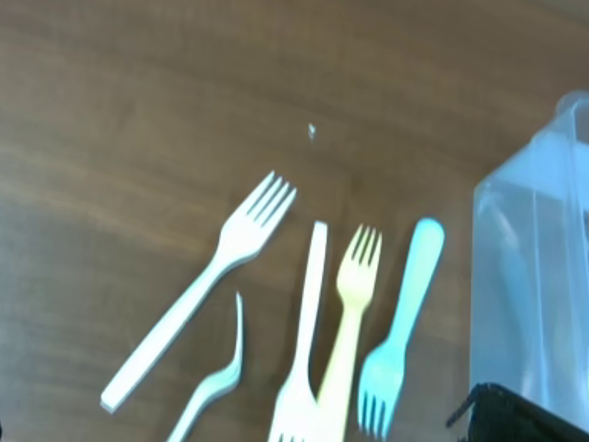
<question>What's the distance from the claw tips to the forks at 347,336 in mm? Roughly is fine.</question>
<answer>223 mm</answer>
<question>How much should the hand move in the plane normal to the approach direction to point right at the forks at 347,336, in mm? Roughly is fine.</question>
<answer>right 69 mm / down 120 mm</answer>
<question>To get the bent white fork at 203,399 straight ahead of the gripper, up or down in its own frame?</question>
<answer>down</answer>
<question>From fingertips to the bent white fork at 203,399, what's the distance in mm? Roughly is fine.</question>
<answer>187 mm</answer>
